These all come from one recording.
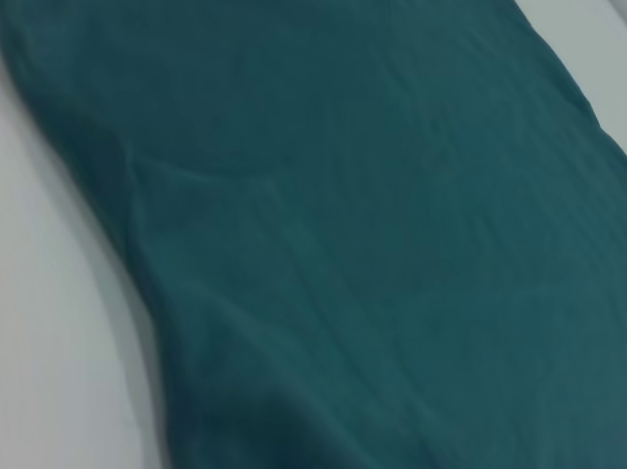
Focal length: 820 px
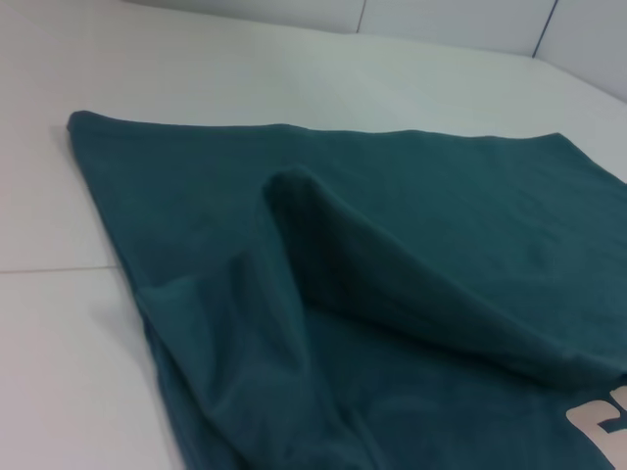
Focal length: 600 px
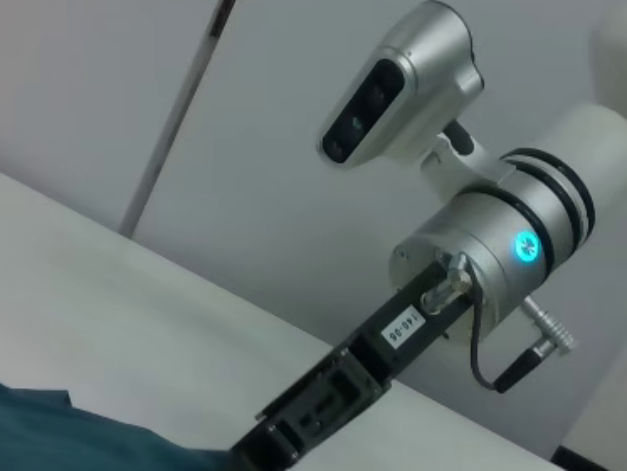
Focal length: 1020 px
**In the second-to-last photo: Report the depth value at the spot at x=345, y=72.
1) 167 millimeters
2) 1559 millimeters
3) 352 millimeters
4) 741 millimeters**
4)

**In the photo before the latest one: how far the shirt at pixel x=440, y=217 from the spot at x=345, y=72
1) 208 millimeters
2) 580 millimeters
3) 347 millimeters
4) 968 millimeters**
3)

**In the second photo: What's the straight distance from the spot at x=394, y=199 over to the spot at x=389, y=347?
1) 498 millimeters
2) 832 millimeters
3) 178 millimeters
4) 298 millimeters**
3)

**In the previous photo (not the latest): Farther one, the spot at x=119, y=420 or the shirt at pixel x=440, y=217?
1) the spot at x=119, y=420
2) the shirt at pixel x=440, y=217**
2)

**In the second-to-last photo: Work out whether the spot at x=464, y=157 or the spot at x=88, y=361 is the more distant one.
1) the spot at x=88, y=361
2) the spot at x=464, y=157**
2)

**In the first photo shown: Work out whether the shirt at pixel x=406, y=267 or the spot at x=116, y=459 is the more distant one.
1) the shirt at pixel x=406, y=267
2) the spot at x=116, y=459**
1)

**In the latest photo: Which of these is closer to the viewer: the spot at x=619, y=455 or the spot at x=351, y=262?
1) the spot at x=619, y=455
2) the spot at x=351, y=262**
2)

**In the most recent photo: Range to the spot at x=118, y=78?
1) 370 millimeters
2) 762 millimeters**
2)

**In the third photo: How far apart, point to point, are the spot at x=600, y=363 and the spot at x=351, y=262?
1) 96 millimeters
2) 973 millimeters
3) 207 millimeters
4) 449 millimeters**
3)

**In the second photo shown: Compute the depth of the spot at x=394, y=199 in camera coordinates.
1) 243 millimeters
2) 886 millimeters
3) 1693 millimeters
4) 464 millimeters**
4)

